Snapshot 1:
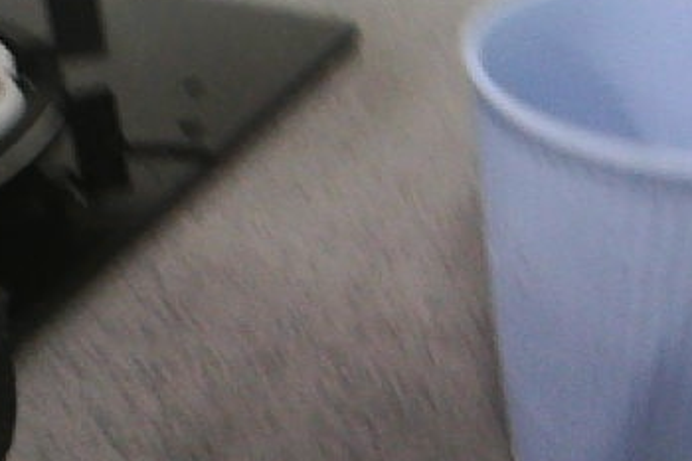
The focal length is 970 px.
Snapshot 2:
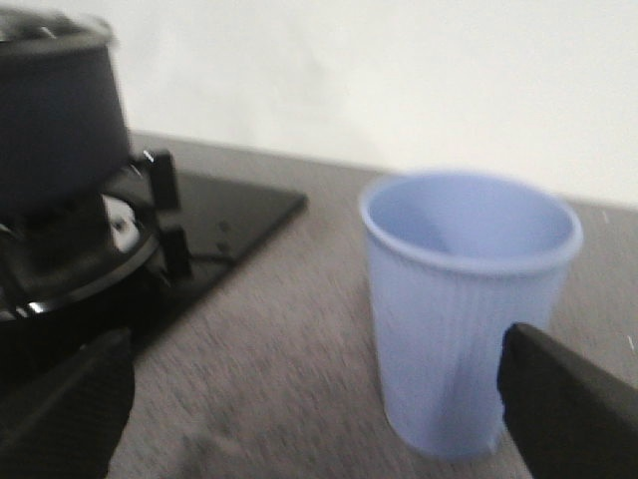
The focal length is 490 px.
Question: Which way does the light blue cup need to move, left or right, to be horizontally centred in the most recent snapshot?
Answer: Left

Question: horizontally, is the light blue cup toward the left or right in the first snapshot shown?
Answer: Right

